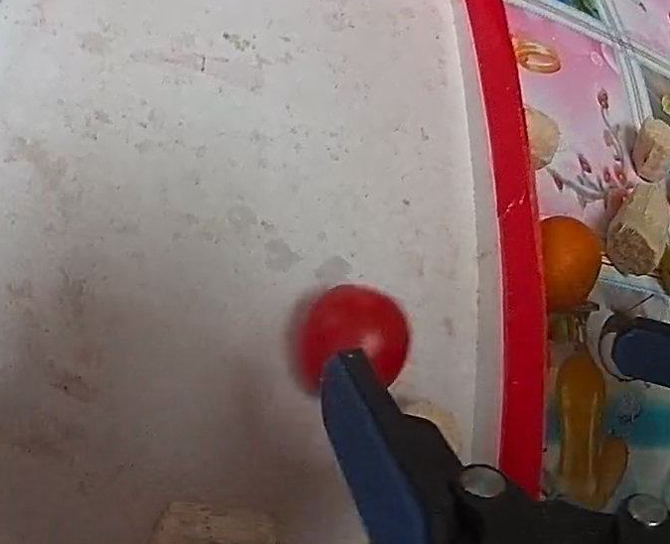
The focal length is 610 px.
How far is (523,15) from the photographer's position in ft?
0.990

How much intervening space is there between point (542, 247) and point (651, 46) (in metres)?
0.237

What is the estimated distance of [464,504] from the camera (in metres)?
0.083

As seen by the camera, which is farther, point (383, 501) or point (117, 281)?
point (117, 281)

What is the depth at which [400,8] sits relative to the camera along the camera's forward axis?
0.844 ft

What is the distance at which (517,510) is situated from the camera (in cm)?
8.2

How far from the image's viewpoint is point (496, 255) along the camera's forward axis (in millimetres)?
221

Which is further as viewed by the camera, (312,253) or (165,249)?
(312,253)

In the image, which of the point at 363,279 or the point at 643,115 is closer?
the point at 363,279

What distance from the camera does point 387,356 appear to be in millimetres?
160

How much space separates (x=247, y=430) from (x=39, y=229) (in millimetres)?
82

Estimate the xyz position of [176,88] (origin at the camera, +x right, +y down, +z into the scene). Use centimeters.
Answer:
(-5.2, -6.1, 19.2)

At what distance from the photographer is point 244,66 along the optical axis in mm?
207

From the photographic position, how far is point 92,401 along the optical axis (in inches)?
5.89

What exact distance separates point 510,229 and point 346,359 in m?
0.123

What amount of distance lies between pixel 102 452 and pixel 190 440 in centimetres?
2.4

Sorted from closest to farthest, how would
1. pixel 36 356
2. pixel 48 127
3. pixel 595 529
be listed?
pixel 595 529 → pixel 36 356 → pixel 48 127

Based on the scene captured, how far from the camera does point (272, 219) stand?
0.192 metres

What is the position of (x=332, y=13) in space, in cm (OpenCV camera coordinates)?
(0.3, -10.5, 23.7)

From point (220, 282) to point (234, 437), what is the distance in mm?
45

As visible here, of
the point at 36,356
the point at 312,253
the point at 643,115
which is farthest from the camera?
the point at 643,115

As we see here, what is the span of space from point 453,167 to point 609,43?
0.585 feet

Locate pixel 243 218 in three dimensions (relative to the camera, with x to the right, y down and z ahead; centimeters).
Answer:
(-2.8, -1.6, 18.7)
